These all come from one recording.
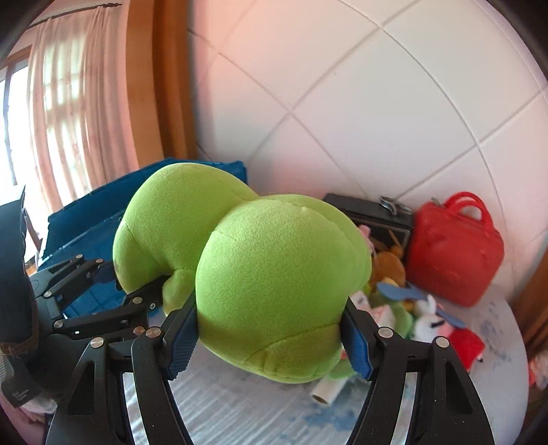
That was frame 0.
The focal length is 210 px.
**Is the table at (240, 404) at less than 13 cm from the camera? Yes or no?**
no

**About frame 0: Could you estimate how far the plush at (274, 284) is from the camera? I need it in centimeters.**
~8.8 cm

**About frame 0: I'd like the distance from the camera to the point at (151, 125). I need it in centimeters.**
~73.3 cm

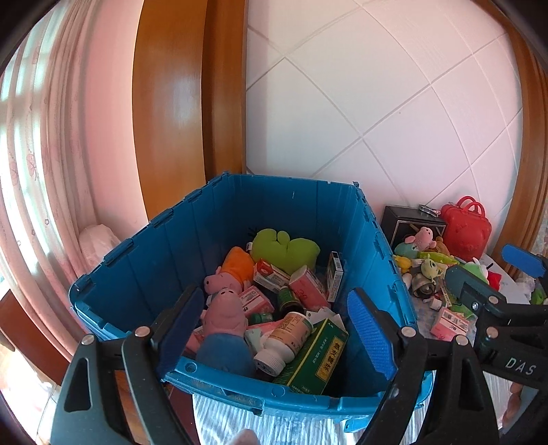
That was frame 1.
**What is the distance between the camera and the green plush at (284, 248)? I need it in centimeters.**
~59.8 cm

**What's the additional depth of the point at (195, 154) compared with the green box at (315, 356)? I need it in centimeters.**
~36.2 cm

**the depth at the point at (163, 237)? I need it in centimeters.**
~34.7 cm

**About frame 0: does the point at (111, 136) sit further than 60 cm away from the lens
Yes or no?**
yes

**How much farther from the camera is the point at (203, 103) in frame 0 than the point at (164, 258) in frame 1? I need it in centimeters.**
38.5 cm

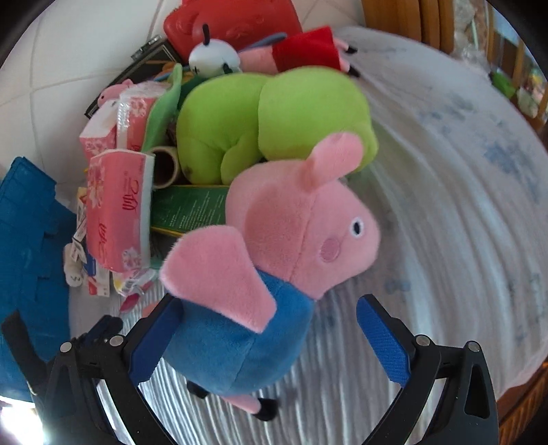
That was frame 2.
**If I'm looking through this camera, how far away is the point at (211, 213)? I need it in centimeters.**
~16.7 cm

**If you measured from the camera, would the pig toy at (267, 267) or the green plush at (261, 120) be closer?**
the pig toy

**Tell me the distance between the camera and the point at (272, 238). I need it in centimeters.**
~10.3 cm

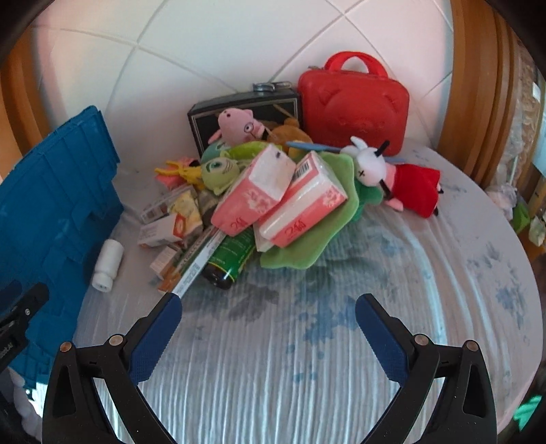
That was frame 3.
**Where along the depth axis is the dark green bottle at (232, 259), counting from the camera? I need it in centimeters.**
~30.4 cm

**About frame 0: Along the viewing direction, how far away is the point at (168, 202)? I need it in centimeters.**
~12.8 cm

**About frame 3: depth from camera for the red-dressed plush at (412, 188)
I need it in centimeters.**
~35.0 cm

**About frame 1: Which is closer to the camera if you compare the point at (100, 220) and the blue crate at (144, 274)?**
the blue crate at (144, 274)

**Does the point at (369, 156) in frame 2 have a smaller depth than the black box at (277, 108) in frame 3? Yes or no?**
yes

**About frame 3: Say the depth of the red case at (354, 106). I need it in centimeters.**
~41.0 cm

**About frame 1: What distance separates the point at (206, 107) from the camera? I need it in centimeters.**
~57.3 cm

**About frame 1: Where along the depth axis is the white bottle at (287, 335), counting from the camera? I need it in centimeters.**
~27.6 cm

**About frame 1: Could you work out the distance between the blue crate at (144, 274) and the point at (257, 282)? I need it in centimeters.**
~33.4 cm

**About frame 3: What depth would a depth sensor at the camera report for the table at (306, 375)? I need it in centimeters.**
~22.3 cm

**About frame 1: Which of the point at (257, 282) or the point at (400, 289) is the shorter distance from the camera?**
the point at (400, 289)

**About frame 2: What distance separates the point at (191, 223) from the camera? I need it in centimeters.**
~17.1 cm

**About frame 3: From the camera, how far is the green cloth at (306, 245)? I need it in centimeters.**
~27.7 cm

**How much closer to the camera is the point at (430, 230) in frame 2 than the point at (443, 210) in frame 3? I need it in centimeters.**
22.7 cm

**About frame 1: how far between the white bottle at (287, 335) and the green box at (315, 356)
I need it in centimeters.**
~5.1 cm

